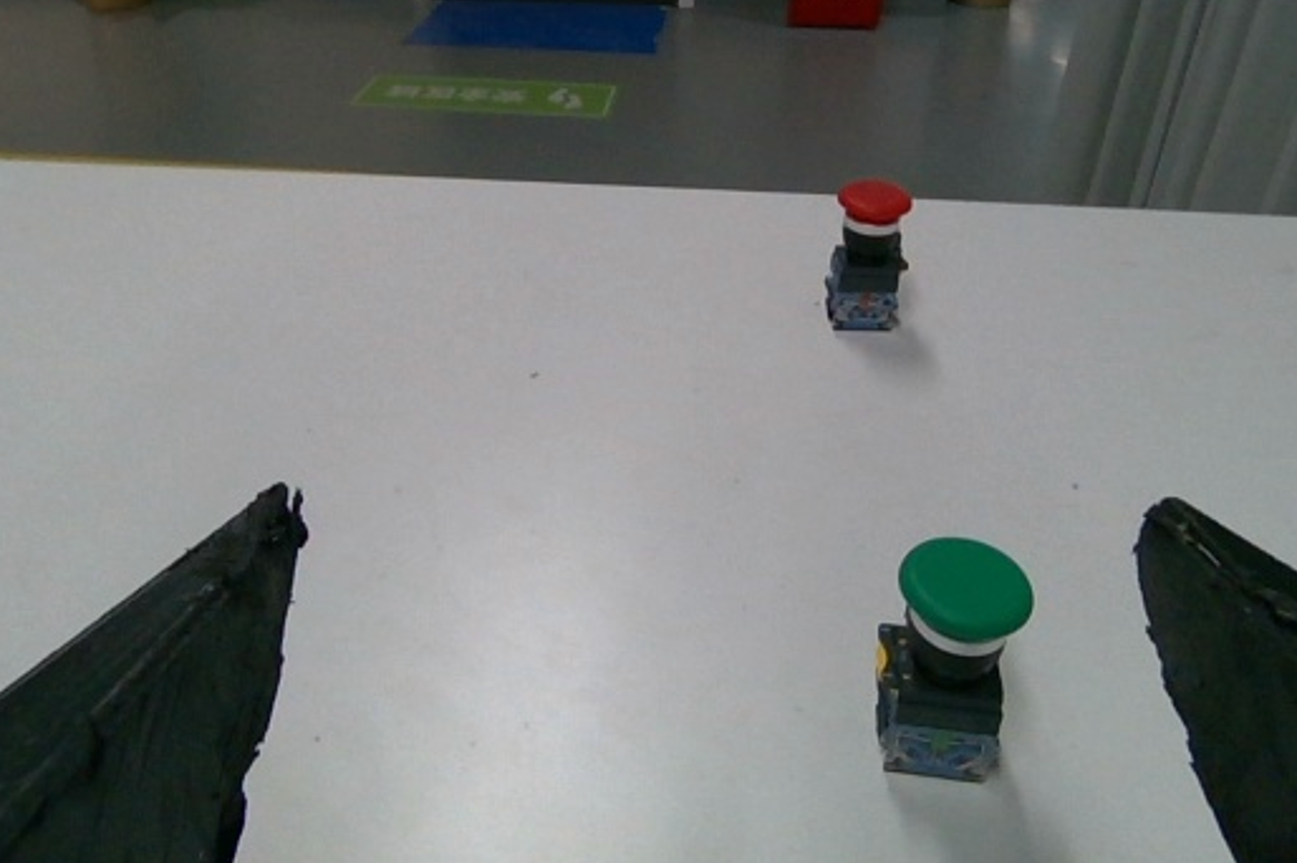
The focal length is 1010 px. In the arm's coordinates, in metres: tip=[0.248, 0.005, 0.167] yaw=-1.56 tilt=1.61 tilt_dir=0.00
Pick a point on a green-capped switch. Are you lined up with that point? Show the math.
Green-capped switch: pixel (957, 657)
Going straight down, the gripper lands: below the picture
Offset right in the picture ≈ 0.083 m
Offset up in the picture ≈ 0.125 m
Picture right, in the arm's axes = (cos(yaw), sin(yaw)) = (cos(-1.56), sin(-1.56)) = (0.011, -1.000)
Picture up, in the arm's axes = (-sin(yaw), cos(yaw)) = (1.000, 0.011)
Move = offset right * picture right + offset up * picture up = 0.083 * (0.011, -1.000) + 0.125 * (1.000, 0.011) = (0.126, -0.082) m
Target = tip + move = (0.248, 0.005) + (0.126, -0.082) = (0.374, -0.077) m
Distance to move = sqrt(0.126^2 + (-0.082)^2) = 0.150 m
Lined up (within 0.02 m)? 0.150 >= 0.02, so no
